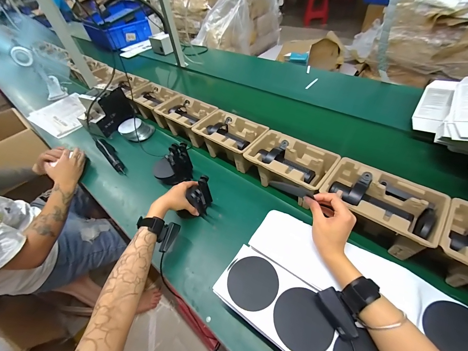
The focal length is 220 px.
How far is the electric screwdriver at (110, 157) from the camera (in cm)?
83.5
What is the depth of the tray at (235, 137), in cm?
75.1
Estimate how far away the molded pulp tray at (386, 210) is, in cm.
51.6
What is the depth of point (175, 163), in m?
0.648
